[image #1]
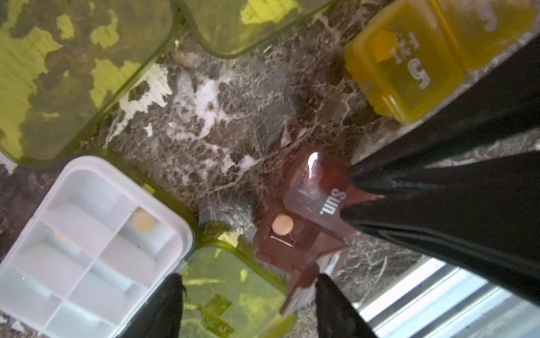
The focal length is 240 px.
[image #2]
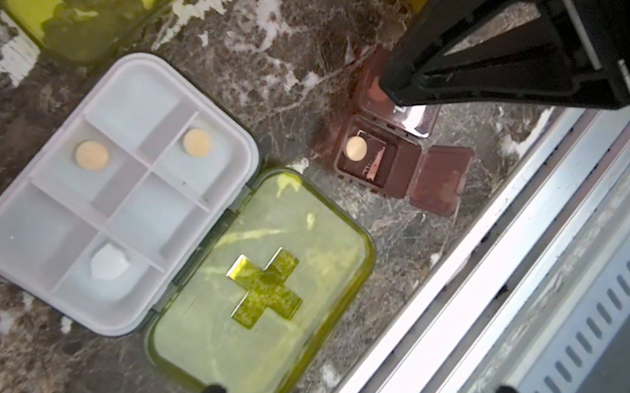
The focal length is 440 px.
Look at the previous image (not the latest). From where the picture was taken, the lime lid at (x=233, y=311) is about 14.8 centimetres away.
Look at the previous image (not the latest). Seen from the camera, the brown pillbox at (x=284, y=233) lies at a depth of 11.2 centimetres.
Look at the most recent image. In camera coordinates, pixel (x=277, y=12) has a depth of 20.0 centimetres.
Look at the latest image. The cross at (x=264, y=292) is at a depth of 21.4 centimetres.
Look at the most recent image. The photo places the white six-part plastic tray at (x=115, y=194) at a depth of 17.7 centimetres.
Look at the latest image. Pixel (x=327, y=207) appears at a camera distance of 21.6 centimetres.
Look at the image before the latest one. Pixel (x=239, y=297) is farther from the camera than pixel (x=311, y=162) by 4.2 centimetres.
